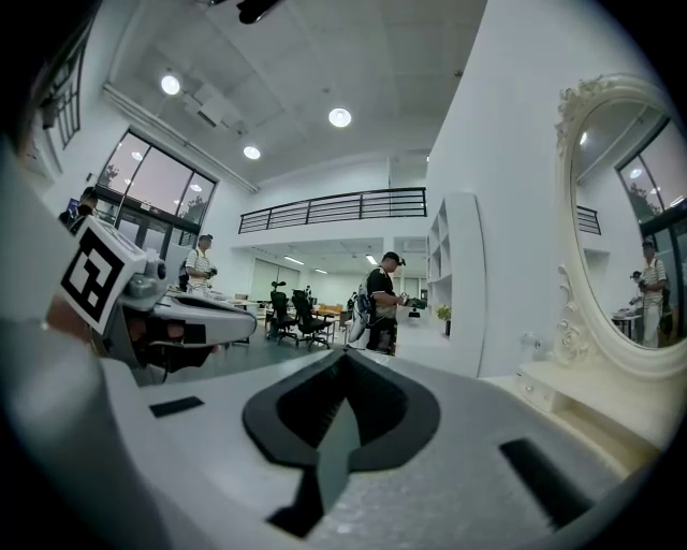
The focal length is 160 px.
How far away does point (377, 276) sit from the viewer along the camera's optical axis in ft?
6.44

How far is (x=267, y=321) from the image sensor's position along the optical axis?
394.1 cm

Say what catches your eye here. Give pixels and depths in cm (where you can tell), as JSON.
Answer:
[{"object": "person", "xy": [381, 302], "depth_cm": 186.3}, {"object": "mirror", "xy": [617, 216]}]

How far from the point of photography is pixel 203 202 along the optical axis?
13.842ft

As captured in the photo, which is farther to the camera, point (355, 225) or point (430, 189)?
point (355, 225)

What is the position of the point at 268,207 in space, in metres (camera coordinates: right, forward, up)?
(-2.687, 5.132, 2.124)

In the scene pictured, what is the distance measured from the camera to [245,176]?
5.06 meters

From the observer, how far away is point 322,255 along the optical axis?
5484mm

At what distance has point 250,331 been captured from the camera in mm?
145

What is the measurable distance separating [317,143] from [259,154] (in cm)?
189.4

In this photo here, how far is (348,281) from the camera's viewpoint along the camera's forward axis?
20.062 ft

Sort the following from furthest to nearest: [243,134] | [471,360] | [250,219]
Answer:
[250,219], [243,134], [471,360]

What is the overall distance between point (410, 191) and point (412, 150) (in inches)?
61.67

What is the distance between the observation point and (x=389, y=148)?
4028 mm

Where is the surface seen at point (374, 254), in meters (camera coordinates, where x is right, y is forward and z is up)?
(0.892, 5.036, 0.464)

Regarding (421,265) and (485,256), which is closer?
(485,256)

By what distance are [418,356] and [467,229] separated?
98.4cm

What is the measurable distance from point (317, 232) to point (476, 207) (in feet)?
12.08
